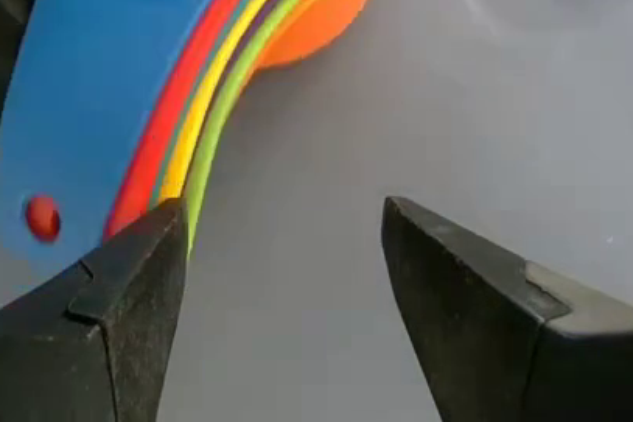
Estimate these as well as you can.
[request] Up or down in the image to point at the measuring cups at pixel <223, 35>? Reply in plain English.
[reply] To point straight at the measuring cups at pixel <223, 35>, the robot's hand shifts in its camera picture up.
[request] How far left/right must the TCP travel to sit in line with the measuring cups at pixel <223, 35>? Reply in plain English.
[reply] The horizontal offset in the image from the tool tip to the measuring cups at pixel <223, 35> is 0.016 m left.
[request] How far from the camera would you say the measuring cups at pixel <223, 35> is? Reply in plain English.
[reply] From where the picture was taken, the measuring cups at pixel <223, 35> is about 0.099 m away.
